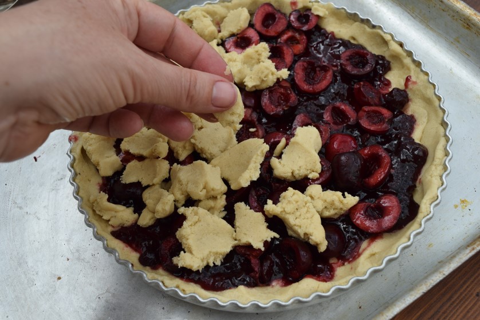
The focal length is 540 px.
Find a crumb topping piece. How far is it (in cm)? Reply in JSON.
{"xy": [252, 66], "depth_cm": 35.2}
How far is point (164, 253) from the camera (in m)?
0.295
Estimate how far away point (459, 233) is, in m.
0.340
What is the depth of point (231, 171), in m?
0.305
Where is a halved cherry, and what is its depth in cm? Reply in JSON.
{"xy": [376, 214], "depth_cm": 29.9}
